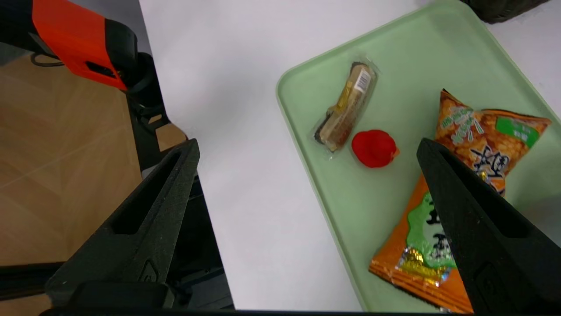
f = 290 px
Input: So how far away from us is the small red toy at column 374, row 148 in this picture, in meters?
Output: Around 0.315 m.
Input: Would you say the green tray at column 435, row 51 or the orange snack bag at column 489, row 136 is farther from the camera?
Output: The green tray is the farther one.
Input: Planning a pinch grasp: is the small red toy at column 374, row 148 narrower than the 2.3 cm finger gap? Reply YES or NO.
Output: NO
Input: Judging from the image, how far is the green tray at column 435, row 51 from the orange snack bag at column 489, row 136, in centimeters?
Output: approx 15.4 cm
